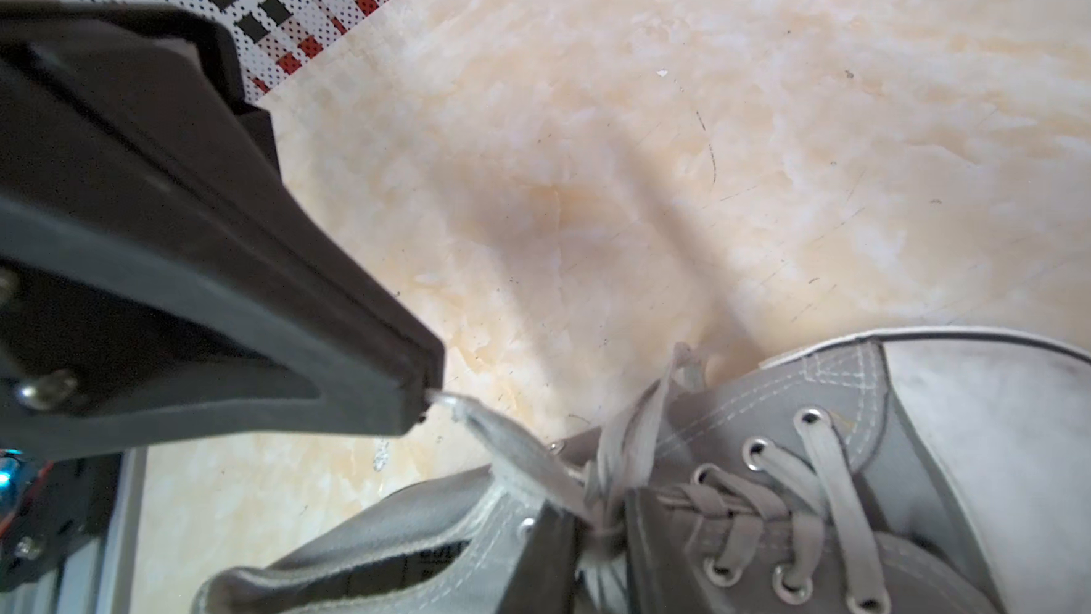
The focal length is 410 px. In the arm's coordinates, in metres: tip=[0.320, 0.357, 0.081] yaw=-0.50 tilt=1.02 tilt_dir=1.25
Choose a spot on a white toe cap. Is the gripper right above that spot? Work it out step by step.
White toe cap: at (961, 438)
Spot straight below the gripper: (597, 524)
Offset right in the image ≈ 0.086 m
Offset up in the image ≈ 0.017 m
Image right, in the arm's axes = (cos(yaw), sin(yaw)) = (cos(-0.50), sin(-0.50)) = (0.878, -0.479)
Image up, in the arm's axes = (-sin(yaw), cos(yaw)) = (0.479, 0.878)
Move = offset right × image right + offset up × image up = 0.086 × (0.878, -0.479) + 0.017 × (0.479, 0.878) = (0.084, -0.026) m
New position = tip + move = (0.320, 0.357) + (0.084, -0.026) = (0.404, 0.331) m
Length of the move = √(0.084² + (-0.026)²) = 0.088 m
Lined up (within 0.02 m)? 0.088 ≥ 0.02, so no
